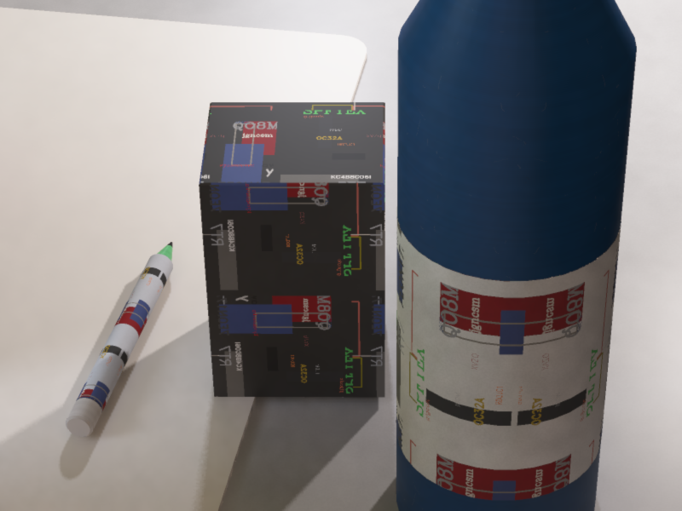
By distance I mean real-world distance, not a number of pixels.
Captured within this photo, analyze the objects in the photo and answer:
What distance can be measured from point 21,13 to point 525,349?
0.548 metres

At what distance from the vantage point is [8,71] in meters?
1.139

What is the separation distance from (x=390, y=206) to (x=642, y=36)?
230 millimetres

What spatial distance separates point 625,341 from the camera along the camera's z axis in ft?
3.087

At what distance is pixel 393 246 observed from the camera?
1004 mm

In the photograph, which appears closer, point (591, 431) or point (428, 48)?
point (428, 48)

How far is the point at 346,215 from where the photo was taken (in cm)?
84.2

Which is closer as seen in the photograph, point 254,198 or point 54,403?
point 254,198

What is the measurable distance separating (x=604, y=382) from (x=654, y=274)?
194 millimetres

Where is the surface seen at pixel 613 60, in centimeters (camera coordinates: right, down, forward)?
(9.7, -7.0, 69.4)

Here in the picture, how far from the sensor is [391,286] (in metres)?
0.978

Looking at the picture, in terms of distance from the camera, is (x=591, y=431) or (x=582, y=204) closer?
(x=582, y=204)

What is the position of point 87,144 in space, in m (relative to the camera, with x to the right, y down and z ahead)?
(-0.141, -0.062, 1.077)

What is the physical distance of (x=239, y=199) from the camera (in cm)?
83.8

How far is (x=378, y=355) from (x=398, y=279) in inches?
4.69

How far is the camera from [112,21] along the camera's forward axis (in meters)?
1.182

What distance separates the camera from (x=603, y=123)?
70.0 centimetres
